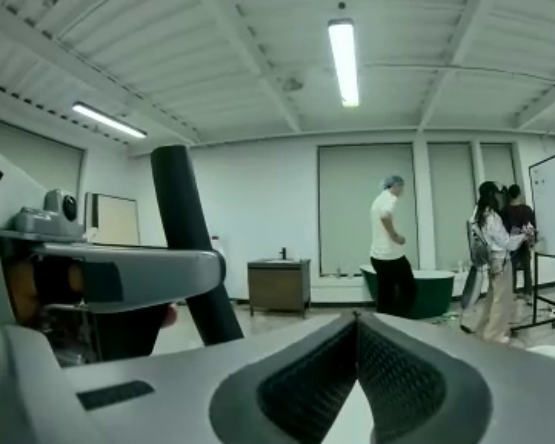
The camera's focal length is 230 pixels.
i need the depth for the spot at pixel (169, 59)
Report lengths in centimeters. 200.8
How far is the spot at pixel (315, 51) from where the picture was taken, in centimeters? 178.2
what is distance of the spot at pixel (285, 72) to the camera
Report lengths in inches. 85.0
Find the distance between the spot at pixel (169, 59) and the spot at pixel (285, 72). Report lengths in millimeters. 1169
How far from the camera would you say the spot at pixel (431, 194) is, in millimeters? 2676
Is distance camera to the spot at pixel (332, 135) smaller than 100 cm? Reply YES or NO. NO.
